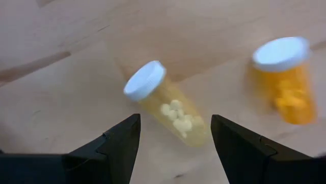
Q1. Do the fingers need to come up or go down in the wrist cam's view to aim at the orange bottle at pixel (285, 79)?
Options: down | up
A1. up

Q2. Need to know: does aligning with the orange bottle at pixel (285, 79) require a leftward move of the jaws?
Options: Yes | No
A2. No

